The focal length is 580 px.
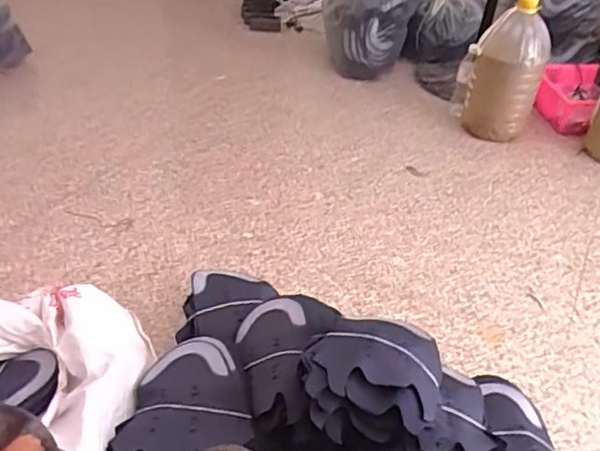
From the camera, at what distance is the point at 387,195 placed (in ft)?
4.795

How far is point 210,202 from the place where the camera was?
1.409 meters

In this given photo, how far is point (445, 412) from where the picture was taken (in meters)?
0.820

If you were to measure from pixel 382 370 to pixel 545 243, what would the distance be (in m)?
0.754

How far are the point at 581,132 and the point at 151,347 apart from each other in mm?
1369

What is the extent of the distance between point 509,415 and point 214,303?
540 millimetres

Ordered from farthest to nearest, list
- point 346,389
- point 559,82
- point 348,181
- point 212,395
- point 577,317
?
point 559,82 → point 348,181 → point 577,317 → point 212,395 → point 346,389

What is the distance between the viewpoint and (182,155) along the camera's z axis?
5.109 feet

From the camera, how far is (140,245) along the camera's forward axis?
4.268 ft

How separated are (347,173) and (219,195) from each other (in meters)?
0.332

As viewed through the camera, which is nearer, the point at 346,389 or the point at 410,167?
the point at 346,389

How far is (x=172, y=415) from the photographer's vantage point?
0.860 m

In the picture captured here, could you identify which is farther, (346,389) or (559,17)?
(559,17)

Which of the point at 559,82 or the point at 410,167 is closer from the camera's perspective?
the point at 410,167

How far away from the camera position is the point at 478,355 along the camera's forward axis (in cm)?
109.7

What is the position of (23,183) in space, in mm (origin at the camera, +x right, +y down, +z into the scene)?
(-695, -105, 1466)

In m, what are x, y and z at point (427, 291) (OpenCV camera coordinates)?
(0.269, 0.140, 1.215)

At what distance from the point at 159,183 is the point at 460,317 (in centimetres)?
78.1

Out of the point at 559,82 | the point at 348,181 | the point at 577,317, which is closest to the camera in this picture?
the point at 577,317

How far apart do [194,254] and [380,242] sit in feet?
1.379

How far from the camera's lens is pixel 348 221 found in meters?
1.378

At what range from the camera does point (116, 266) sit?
4.084 ft

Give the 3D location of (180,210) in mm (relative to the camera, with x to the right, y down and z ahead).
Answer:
(-286, -35, 1394)
